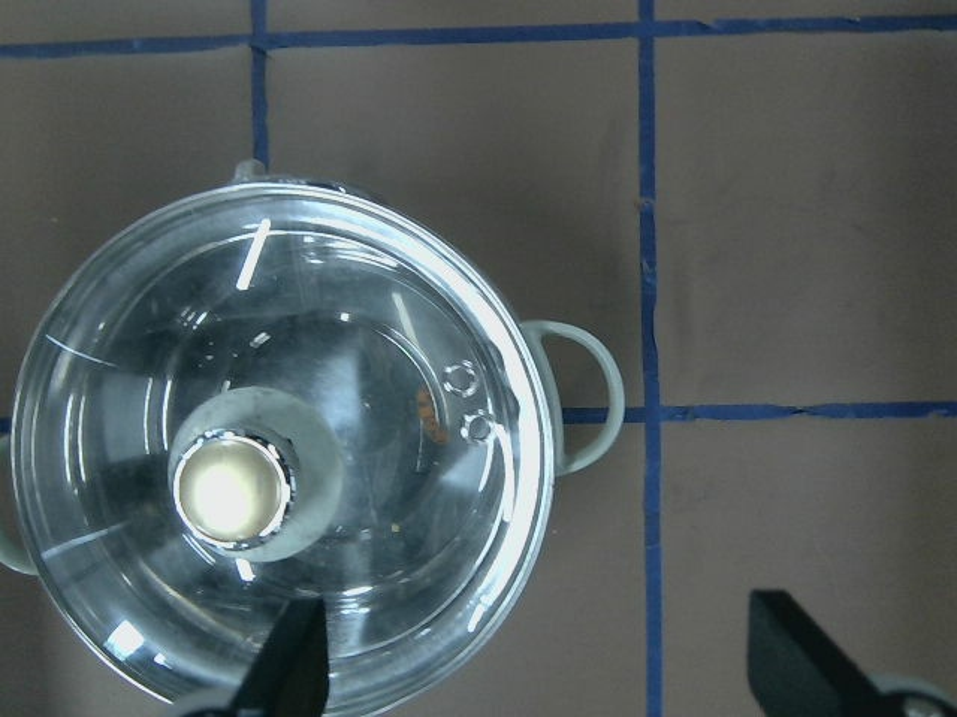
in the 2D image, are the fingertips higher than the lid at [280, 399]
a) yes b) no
b
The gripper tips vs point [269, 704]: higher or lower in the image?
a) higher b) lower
a
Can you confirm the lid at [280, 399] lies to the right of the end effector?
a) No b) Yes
a
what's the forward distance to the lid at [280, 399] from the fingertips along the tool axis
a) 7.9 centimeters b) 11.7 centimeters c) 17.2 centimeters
b
